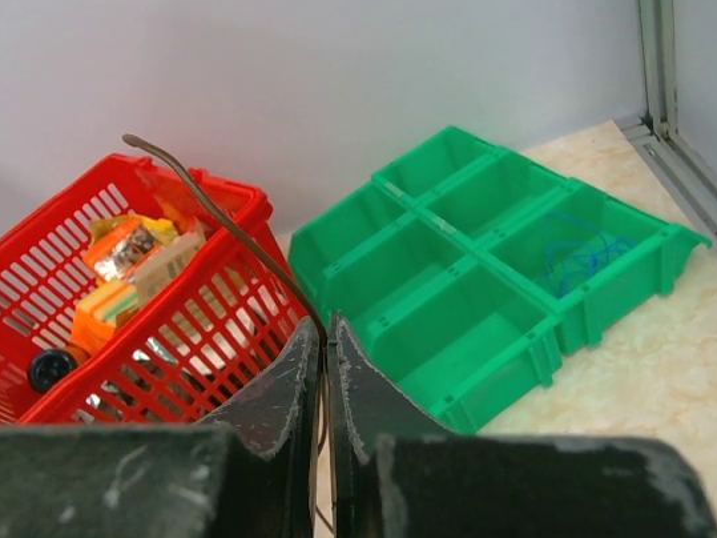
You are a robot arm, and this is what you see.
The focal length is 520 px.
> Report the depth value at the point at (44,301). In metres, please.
around 0.748 m
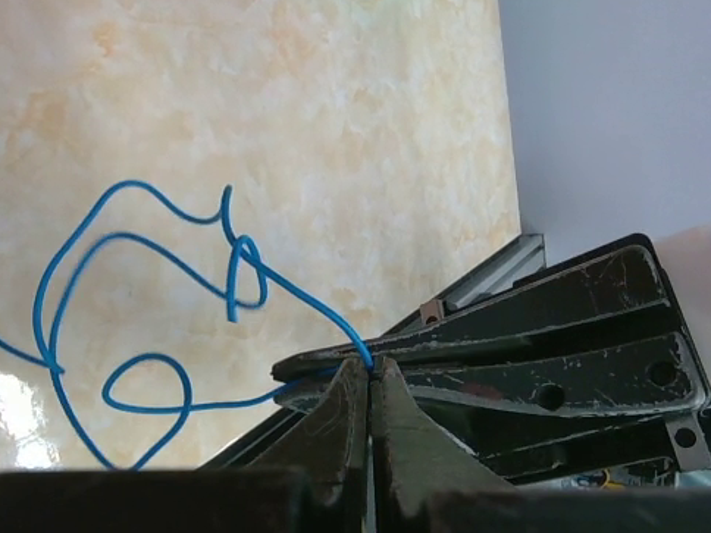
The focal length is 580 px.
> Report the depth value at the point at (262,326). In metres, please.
around 0.334 m
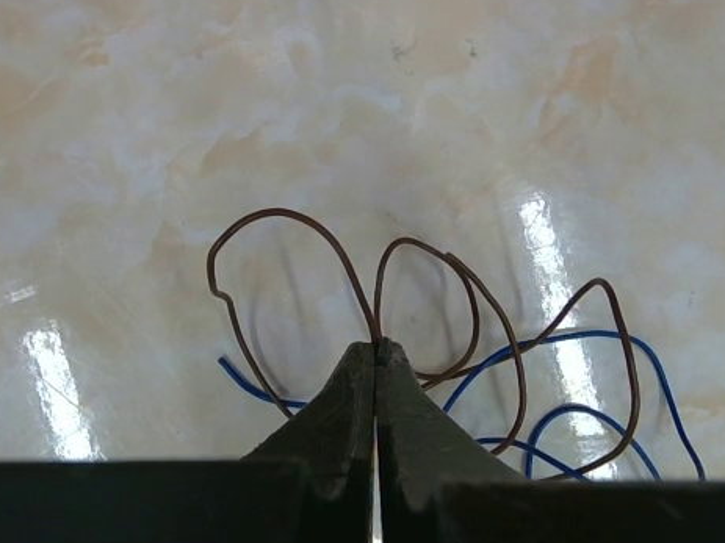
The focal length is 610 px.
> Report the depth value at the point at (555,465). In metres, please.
around 0.190 m
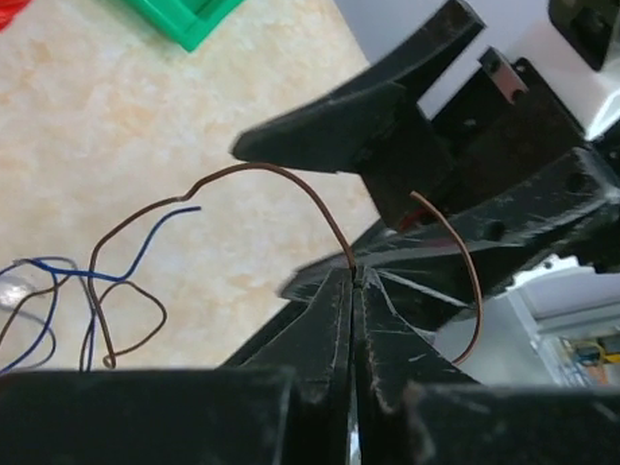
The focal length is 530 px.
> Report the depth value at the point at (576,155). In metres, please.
around 0.179 m
